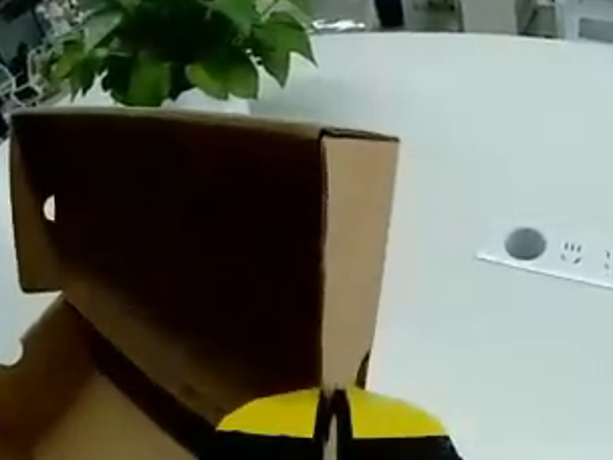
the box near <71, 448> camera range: 30.5 centimetres
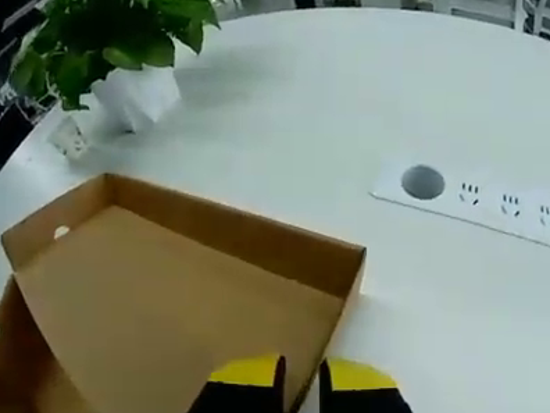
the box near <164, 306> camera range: 18.9 centimetres
